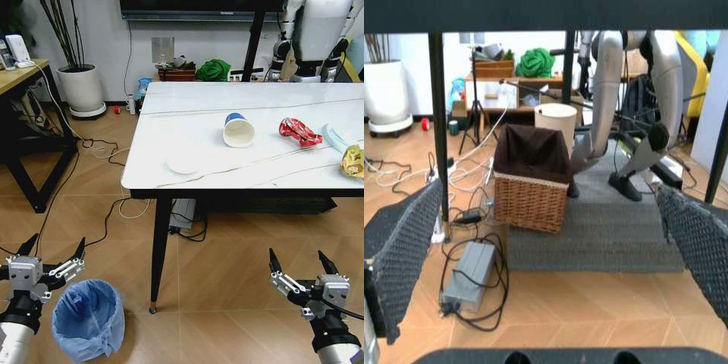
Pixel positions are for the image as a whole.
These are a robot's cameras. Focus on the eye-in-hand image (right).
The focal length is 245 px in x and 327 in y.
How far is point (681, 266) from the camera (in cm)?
100.8
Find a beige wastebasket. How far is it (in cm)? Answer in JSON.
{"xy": [554, 117], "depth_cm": 130.3}
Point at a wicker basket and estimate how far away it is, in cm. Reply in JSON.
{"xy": [532, 183], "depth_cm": 96.3}
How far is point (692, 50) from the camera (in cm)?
201.0
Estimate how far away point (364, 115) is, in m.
2.524
